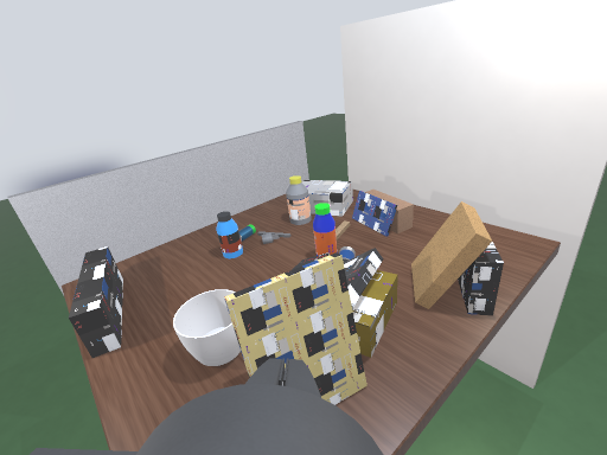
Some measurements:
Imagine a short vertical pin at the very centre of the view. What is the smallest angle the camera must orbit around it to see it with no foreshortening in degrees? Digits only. 27
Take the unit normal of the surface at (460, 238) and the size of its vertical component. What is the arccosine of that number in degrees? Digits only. 60
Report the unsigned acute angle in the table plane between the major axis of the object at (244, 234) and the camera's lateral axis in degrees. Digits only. 55
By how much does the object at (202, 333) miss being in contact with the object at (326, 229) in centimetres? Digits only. 22.0
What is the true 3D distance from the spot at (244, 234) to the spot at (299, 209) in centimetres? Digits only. 15.3
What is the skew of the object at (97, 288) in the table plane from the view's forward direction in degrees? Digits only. 23
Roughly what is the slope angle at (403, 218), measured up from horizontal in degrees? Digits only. 90
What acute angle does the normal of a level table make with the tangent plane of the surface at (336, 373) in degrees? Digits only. 12
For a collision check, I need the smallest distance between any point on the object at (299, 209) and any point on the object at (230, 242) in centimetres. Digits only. 16.1
